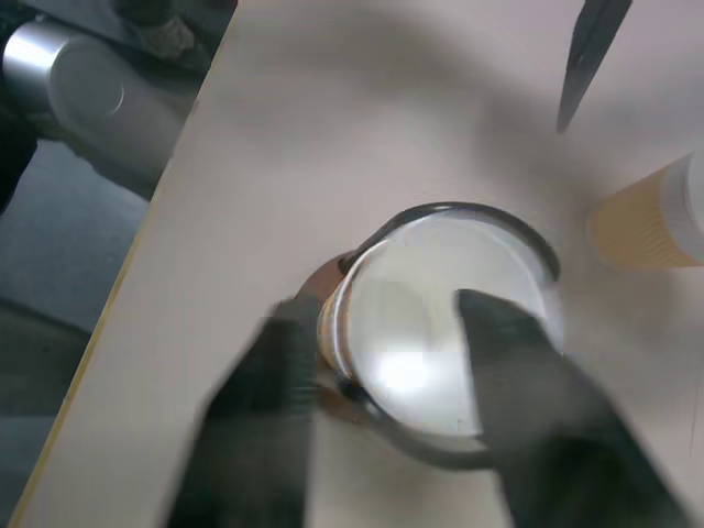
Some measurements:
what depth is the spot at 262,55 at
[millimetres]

276 millimetres

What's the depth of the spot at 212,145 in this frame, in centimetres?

26.1 centimetres

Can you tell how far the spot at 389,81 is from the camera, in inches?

11.5 inches

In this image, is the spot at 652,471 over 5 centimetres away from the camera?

yes

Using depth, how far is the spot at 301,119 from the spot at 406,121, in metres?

0.070 metres

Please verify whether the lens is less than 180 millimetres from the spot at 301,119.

no

